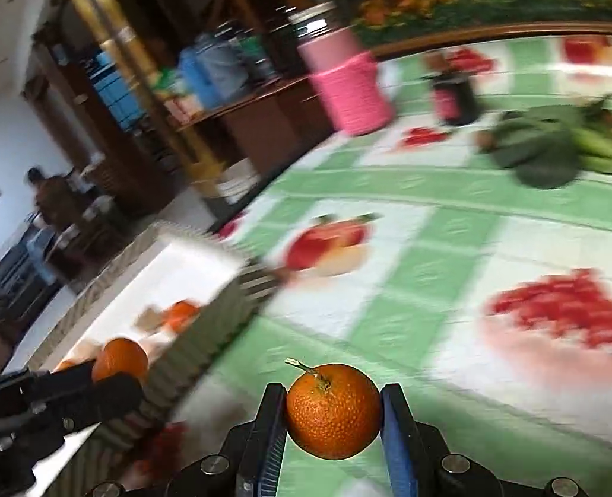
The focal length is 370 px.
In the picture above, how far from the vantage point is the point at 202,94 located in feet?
5.448

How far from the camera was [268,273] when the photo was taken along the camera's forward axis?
11.01 inches

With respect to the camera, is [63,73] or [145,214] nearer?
[63,73]

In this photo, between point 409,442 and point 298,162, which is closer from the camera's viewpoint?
point 409,442

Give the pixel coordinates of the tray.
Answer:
(181,261)

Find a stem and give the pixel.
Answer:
[308, 369]

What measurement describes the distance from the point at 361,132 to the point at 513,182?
0.252m

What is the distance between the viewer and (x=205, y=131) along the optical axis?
6.626 feet

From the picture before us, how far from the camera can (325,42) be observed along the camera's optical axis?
40.7cm

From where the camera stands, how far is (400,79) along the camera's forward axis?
21.60 inches

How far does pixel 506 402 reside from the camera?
0.464 ft

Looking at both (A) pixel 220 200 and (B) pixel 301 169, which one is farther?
(A) pixel 220 200

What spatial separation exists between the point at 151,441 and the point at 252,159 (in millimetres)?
1670

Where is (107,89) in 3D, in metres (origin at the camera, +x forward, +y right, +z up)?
(4.026, -2.617, 2.201)

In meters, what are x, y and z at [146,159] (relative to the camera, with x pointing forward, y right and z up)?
(3.542, -1.674, 0.978)

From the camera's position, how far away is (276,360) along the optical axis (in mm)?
231

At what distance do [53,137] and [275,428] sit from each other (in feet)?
17.193

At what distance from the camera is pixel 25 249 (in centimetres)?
366.8

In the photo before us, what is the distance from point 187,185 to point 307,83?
2.788 meters
